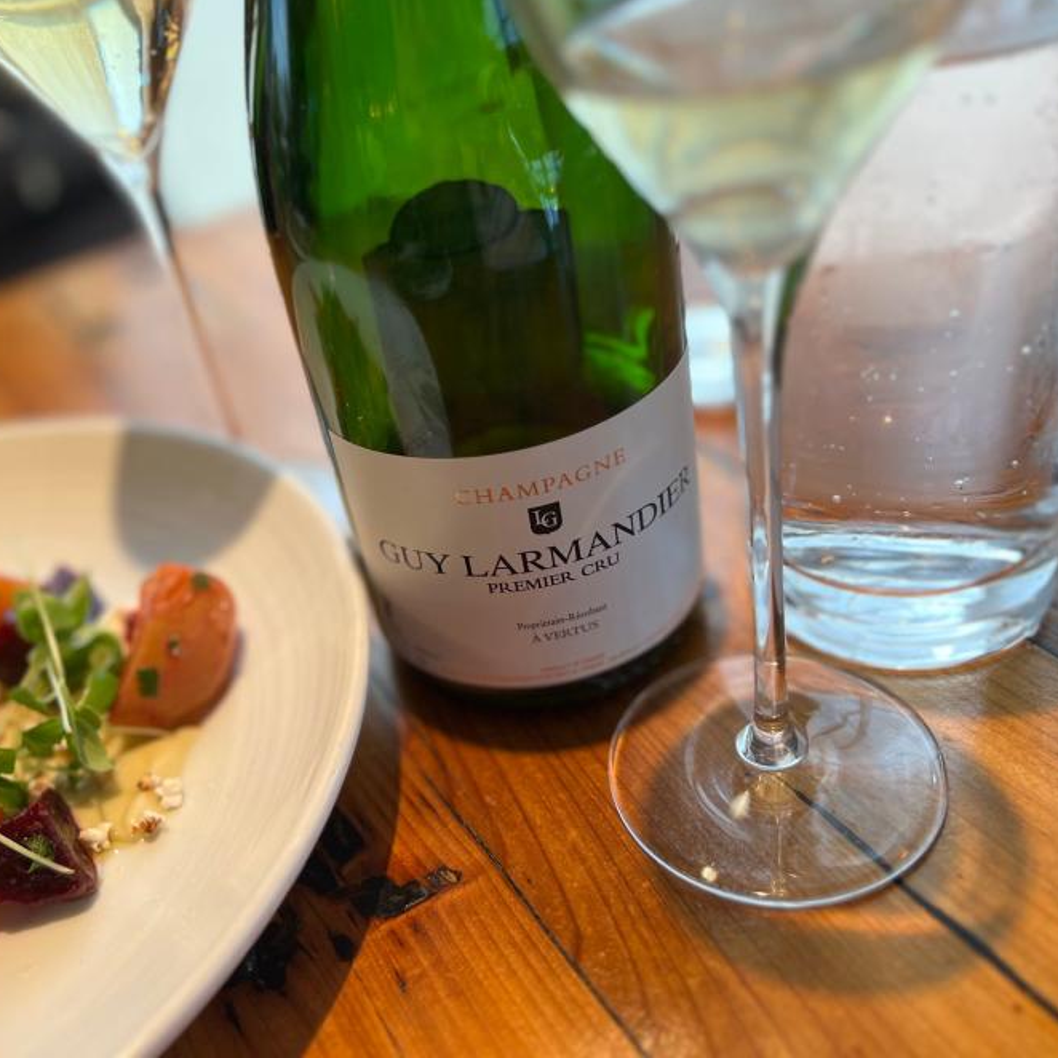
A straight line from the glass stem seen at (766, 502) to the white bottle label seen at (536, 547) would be 6.4 centimetres long.
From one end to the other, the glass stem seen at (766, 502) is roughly 10.3 centimetres.
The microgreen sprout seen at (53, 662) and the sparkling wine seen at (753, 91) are 26.3 centimetres apart.
